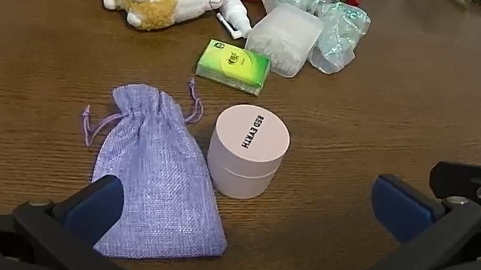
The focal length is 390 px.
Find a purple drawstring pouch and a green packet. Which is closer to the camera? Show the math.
Purple drawstring pouch: at (169, 217), depth ≈ 24.8 cm
Green packet: at (233, 66), depth ≈ 38.4 cm
Compare the depths: 24.8 < 38.4
Closer to the camera: purple drawstring pouch
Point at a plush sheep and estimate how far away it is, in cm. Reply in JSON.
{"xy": [154, 0], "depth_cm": 39.6}
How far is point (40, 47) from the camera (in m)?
0.36
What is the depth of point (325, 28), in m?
0.46
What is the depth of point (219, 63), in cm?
38.3
